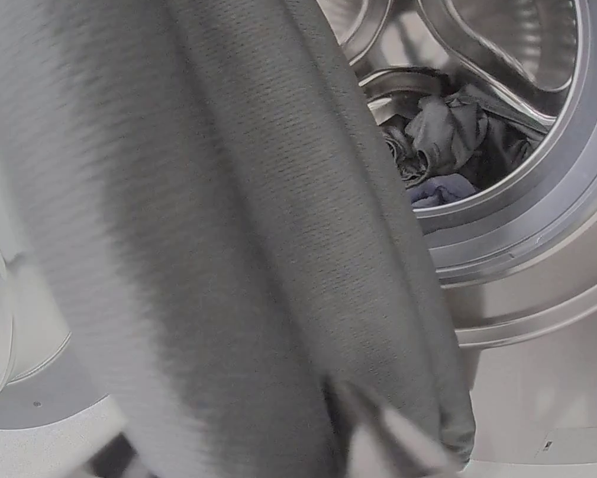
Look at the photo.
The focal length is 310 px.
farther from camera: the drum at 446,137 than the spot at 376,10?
No.
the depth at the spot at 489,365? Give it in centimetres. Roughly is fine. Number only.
23
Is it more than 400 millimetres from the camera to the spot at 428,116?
No.
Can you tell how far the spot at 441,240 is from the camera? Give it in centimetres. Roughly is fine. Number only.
22
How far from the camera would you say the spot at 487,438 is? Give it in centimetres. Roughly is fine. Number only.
28
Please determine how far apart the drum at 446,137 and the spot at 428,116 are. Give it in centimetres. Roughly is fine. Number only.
4
